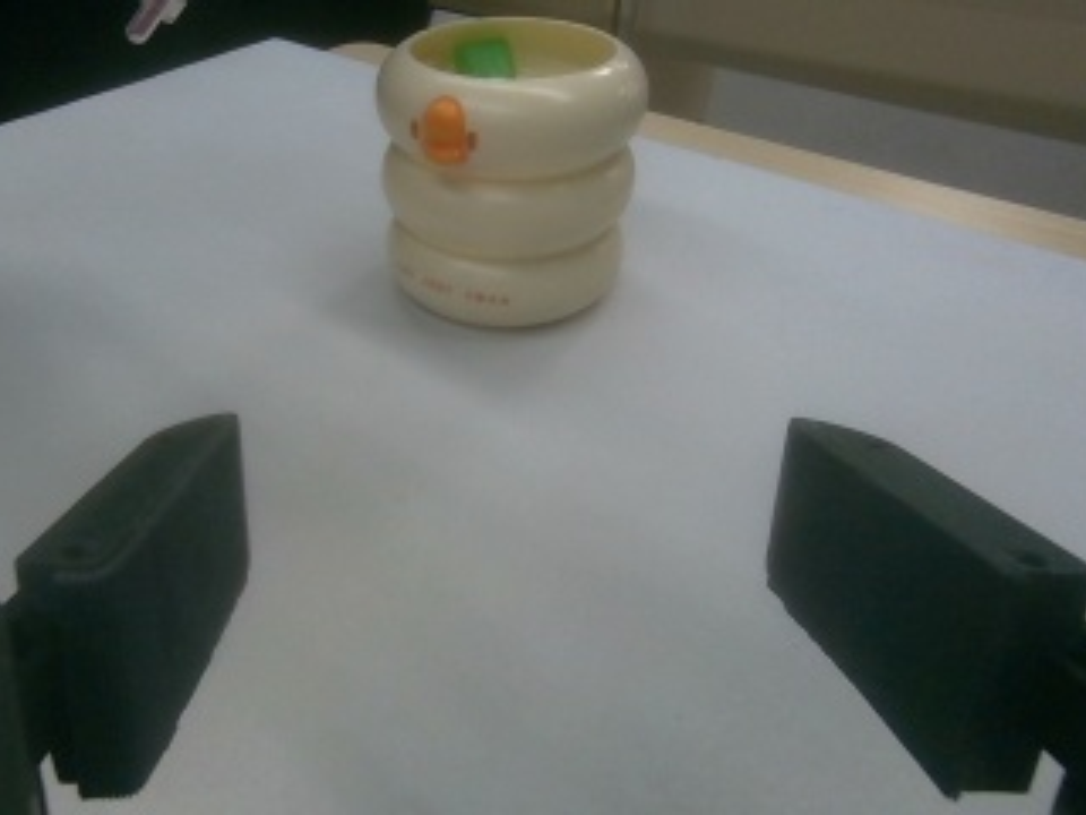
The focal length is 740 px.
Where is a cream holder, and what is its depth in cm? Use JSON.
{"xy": [510, 168], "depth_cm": 25.6}
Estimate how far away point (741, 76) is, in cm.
184.5
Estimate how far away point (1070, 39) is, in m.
1.231
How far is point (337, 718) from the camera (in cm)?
18.7
